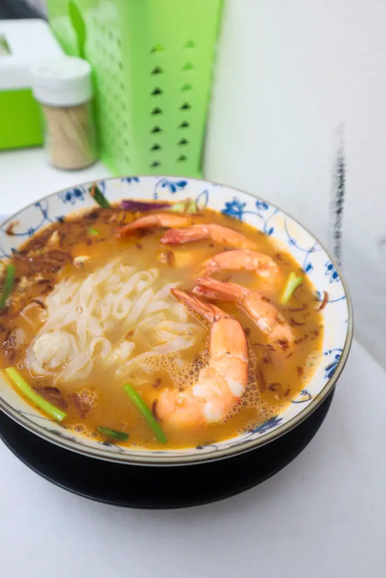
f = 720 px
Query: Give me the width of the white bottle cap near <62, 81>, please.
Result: approx. 1.8 in
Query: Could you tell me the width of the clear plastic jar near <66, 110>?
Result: approx. 1.5 in
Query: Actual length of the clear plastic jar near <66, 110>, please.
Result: approx. 3.5 in
